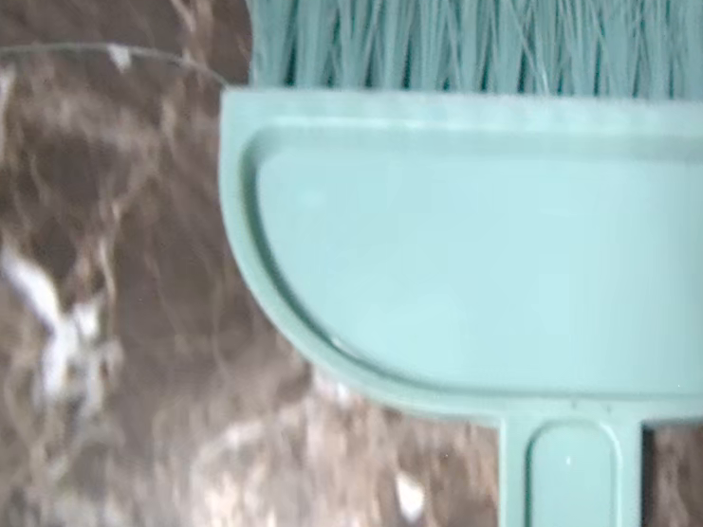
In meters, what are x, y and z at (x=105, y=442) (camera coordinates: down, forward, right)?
(0.028, 0.121, -0.038)

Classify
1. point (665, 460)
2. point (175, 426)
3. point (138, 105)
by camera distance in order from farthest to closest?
point (138, 105) → point (175, 426) → point (665, 460)

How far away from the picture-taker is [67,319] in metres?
0.13

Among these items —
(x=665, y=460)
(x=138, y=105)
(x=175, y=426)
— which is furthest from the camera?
(x=138, y=105)

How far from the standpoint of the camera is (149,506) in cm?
11.6

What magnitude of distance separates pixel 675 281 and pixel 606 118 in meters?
0.03

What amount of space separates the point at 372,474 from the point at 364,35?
3.08 inches

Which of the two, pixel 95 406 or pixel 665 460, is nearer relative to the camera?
pixel 665 460

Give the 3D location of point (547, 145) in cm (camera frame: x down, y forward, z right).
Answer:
(-2.0, 11.5, 3.6)

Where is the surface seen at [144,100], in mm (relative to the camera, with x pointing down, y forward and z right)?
(-27, 142, -35)

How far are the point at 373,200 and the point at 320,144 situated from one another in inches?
0.57

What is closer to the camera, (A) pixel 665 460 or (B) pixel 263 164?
(A) pixel 665 460

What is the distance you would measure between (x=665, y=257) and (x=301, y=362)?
6.6cm

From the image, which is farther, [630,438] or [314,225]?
[314,225]

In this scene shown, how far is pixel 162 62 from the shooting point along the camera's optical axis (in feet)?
0.47

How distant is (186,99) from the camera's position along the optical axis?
0.14 meters

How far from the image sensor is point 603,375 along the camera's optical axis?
0.329ft

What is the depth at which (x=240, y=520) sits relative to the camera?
0.11 metres

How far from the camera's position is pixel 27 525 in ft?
0.40

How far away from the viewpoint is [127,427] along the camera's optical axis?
0.398ft

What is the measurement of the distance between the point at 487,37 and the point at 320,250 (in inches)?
1.98

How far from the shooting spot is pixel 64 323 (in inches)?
5.14

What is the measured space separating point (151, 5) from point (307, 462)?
90mm
